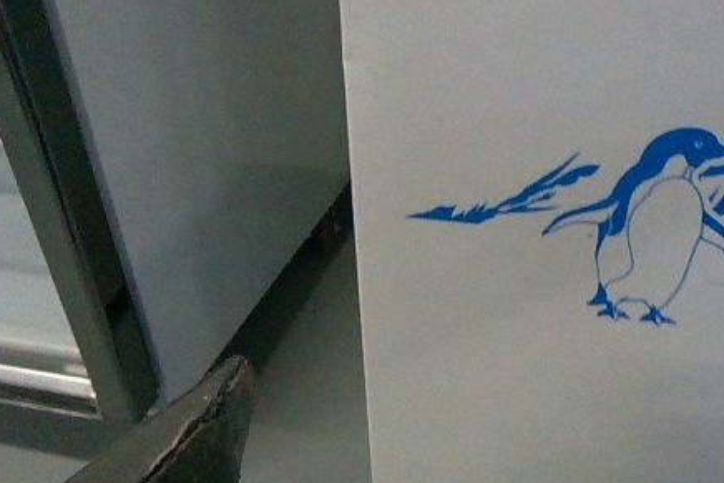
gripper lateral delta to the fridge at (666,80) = Right: 3.2 inches.
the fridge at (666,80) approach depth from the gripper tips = 8.1 inches.
